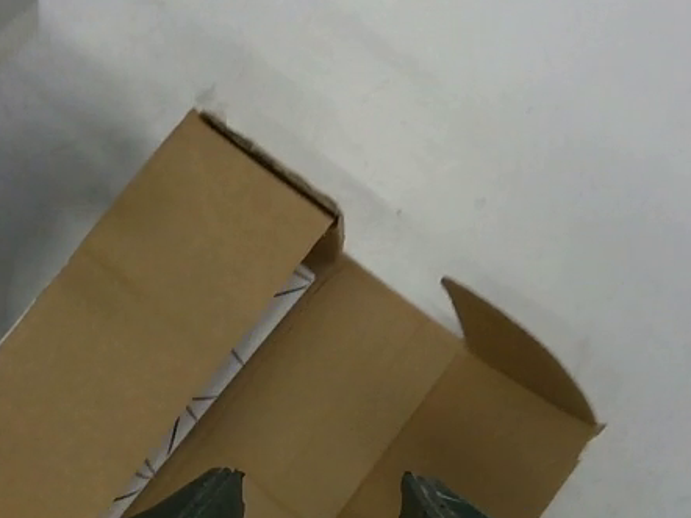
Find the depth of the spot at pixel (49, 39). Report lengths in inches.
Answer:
11.5
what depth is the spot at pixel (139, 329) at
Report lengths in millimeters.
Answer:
208
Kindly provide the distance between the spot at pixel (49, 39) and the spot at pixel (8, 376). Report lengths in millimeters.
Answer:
173
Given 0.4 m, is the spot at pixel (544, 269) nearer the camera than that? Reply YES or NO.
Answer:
YES
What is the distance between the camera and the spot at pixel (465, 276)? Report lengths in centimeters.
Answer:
28.2
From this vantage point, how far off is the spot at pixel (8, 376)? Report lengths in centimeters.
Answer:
20.5
